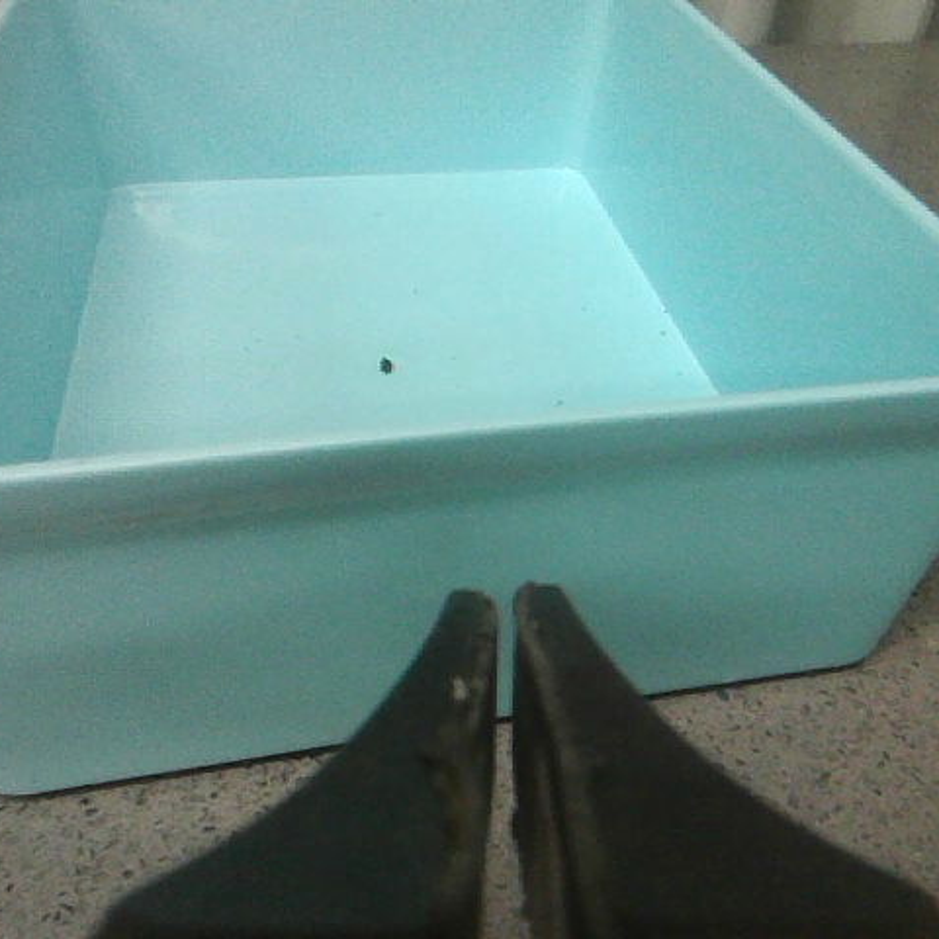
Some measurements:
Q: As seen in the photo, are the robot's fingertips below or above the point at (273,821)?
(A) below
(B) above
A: (B)
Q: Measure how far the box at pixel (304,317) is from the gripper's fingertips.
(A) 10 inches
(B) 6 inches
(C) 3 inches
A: (A)
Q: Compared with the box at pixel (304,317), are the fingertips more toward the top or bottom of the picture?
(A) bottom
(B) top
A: (A)
